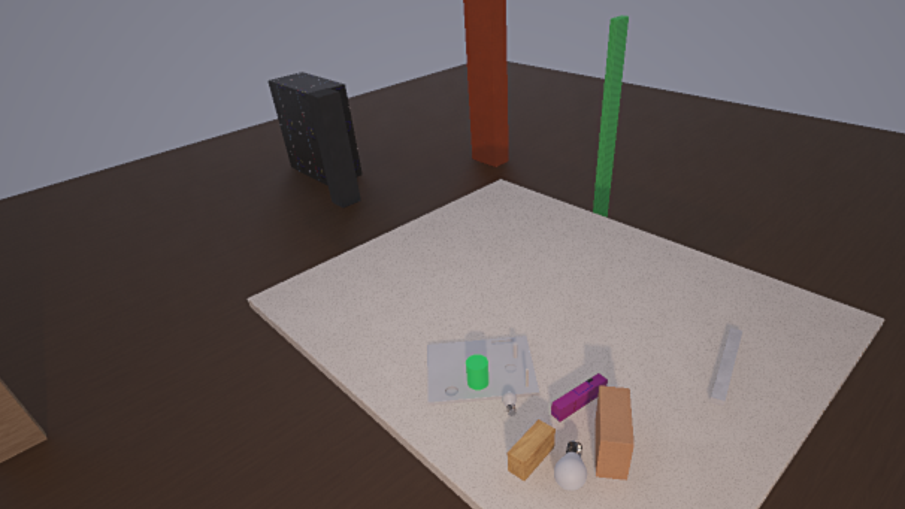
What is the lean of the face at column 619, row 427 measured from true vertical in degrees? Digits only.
90
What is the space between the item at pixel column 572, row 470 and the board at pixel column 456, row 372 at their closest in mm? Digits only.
145
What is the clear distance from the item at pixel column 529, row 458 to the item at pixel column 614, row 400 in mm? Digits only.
71
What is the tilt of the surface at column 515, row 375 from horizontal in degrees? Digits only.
3
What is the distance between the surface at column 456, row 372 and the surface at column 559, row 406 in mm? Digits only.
233
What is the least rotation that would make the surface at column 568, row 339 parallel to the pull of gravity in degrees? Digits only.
90
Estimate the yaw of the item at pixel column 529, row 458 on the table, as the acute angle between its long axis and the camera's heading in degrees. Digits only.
45
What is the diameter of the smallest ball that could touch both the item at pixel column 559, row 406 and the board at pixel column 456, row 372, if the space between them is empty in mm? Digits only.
51
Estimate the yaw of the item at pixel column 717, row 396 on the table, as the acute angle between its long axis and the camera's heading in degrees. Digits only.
34
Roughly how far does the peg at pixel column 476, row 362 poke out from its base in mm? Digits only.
55
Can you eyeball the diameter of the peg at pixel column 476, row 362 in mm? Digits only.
44
